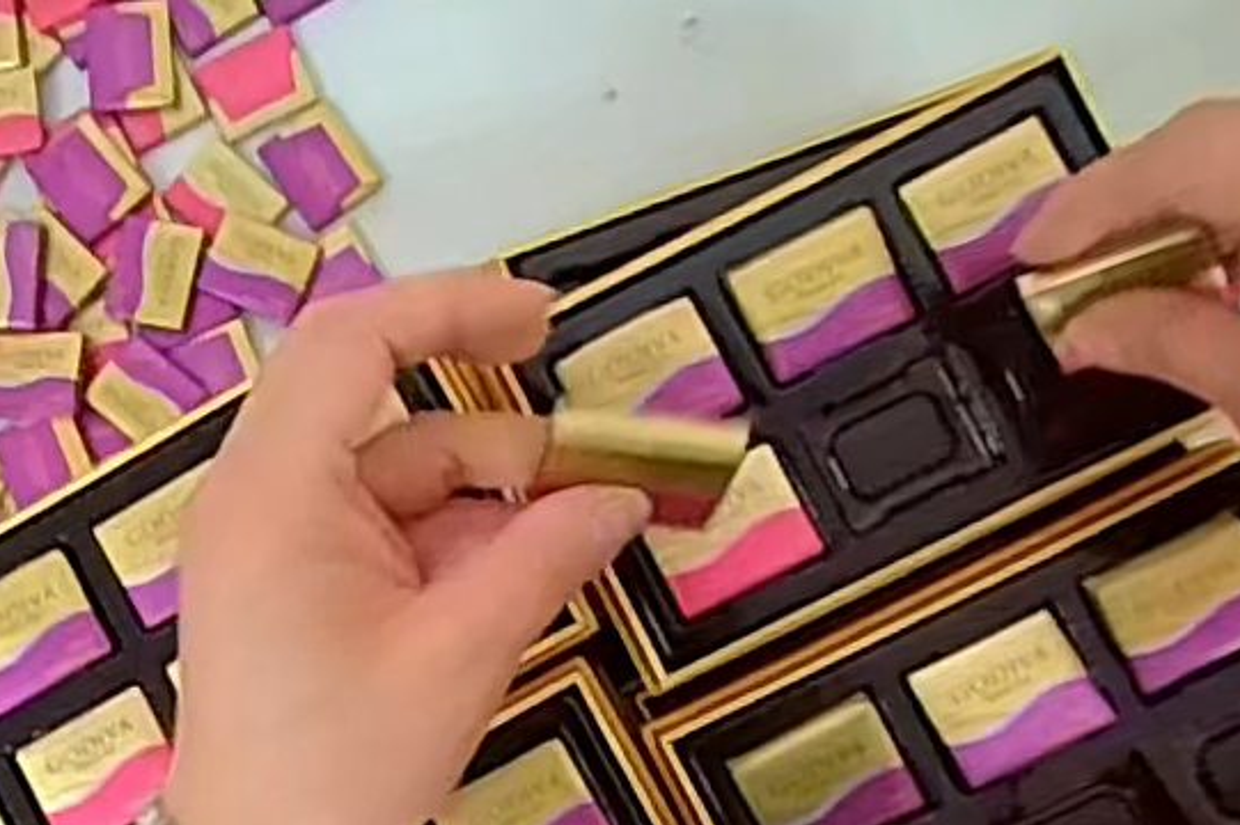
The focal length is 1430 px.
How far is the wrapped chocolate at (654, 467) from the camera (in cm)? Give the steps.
Endpoints: (540, 461), (736, 475)
Actual size ≈ 3.9 cm
Size in the image = √((736 - 540)² + (475 - 461)²) = 196 px
Depth = focal length · actual size / size in the image = 1430 · 3.9 / 196 = 28.5 cm
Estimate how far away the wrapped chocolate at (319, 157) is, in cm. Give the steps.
Endpoints: (284, 122), (349, 211)
Actual size ≈ 4.0 cm
Size in the image = √((349 - 284)² + (211 - 122)²) = 110 px
Depth = focal length · actual size / size in the image = 1430 · 4.0 / 110 = 52.0 cm
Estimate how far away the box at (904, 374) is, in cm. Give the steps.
Endpoints: (530, 401), (1101, 125)
Actual size ≈ 16.3 cm
Size in the image = √((1101 - 530)² + (401 - 125)²) = 634 px
Depth = focal length · actual size / size in the image = 1430 · 16.3 / 634 = 36.8 cm
